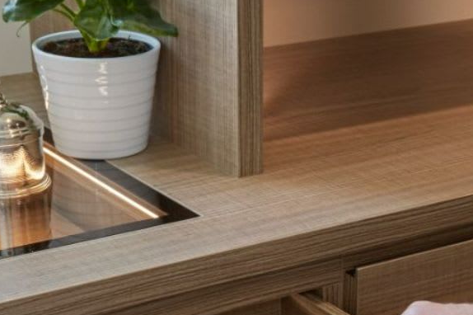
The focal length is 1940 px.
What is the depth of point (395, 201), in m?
1.687
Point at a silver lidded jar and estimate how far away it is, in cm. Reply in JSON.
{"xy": [0, 148], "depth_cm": 167.5}
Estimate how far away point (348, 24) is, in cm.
230.1
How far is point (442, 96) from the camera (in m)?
2.015
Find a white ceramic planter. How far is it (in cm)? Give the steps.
Location: (99, 98)
Endpoints: (32, 53), (149, 131)
Apparent size = √((149 − 32)² + (131 − 53)²) = 141 px
Physical size ≈ 12.8 cm
Depth = focal length × physical size ÷ apparent size = 1940 × 12.8 ÷ 141 = 176.1 cm
